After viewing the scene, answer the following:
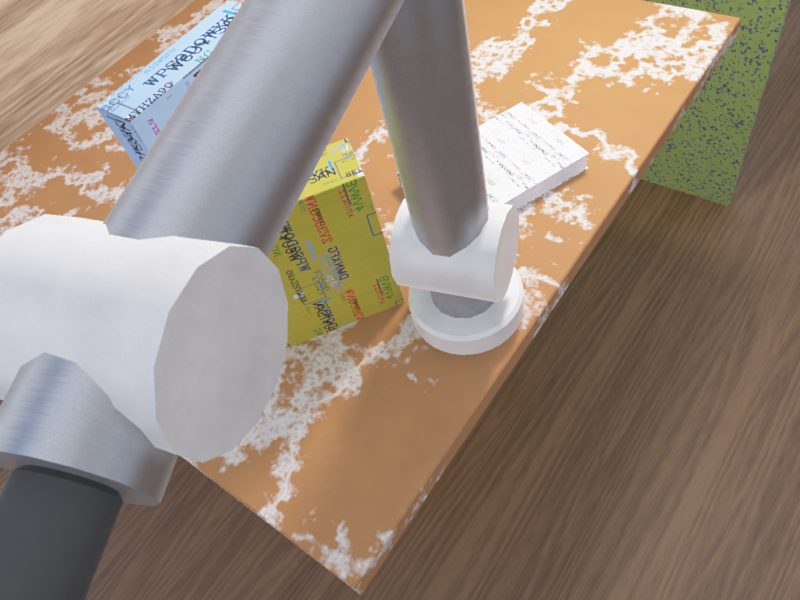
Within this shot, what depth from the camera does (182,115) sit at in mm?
310

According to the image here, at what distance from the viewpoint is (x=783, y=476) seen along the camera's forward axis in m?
1.19

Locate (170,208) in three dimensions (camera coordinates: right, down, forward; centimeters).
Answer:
(-10.0, -4.0, 28.8)

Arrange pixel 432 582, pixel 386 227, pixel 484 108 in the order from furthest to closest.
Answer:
pixel 432 582 > pixel 484 108 > pixel 386 227

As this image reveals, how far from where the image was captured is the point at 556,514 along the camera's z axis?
1.23 meters

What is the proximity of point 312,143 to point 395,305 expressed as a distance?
0.45 m

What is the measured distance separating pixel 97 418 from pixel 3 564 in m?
0.06

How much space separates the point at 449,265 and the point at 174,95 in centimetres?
30.4

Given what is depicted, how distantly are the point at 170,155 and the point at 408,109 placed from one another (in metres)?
0.23

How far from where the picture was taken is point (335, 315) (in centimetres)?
74.5

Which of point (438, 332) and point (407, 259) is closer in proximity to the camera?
point (407, 259)

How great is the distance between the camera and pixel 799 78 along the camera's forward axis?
176.3 cm

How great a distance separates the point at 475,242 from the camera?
60.6 cm

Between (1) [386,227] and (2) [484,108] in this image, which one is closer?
(1) [386,227]

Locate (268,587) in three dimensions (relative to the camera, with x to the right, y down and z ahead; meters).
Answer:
(-0.248, 0.541, 1.248)

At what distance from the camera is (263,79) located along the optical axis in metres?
0.31

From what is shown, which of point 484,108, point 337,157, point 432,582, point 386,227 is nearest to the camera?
point 337,157

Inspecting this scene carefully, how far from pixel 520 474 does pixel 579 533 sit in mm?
150

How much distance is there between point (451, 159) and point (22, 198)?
2.636 ft

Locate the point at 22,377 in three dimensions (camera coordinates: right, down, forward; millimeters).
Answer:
(-151, 31, 266)

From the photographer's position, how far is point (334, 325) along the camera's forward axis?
758 mm

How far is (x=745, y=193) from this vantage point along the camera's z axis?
5.166 feet

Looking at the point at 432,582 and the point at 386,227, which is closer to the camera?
the point at 386,227
